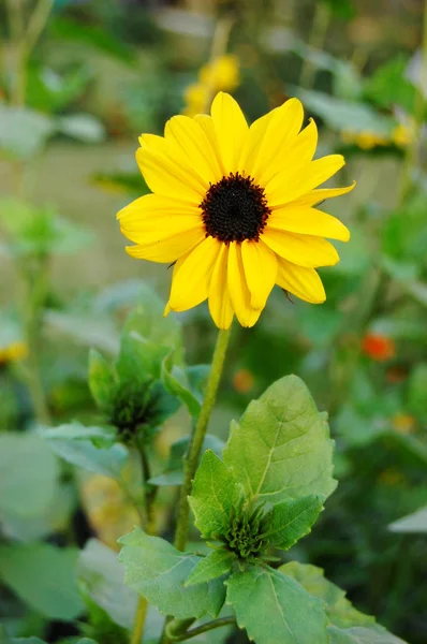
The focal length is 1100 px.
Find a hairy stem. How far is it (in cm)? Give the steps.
Position in the image: (200, 439)
Opposite edges: (176, 546), (223, 332)
Span in the image = √((223 − 176)² + (546 − 332)²) = 219 px
True span ≈ 6.8 cm
Depth = focal length × true span / span in the image = 1100 × 6.8 / 219 = 34.2 cm
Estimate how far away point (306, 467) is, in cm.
34.3
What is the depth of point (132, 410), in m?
0.370
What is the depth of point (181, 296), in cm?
31.4
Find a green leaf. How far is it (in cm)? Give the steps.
Position in the image: (281, 445)
Opposite edges: (279, 502), (283, 378)
Span in the image = √((283 − 279)² + (502 − 378)²) = 124 px
True span ≈ 3.9 cm
Depth = focal length × true span / span in the image = 1100 × 3.9 / 124 = 34.6 cm
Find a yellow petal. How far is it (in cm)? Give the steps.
Position in the image: (277, 140)
Opposite edges: (256, 181), (297, 99)
Span in the image = √((297 − 256)² + (181 − 99)²) = 92 px
True span ≈ 2.7 cm
Depth = focal length × true span / span in the image = 1100 × 2.7 / 92 = 32.3 cm
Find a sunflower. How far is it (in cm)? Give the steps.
Position in the image: (235, 208)
Opposite edges: (218, 94), (252, 324)
Span in the image = √((252 − 218)² + (324 − 94)²) = 232 px
True span ≈ 6.7 cm
Depth = focal length × true span / span in the image = 1100 × 6.7 / 232 = 31.8 cm
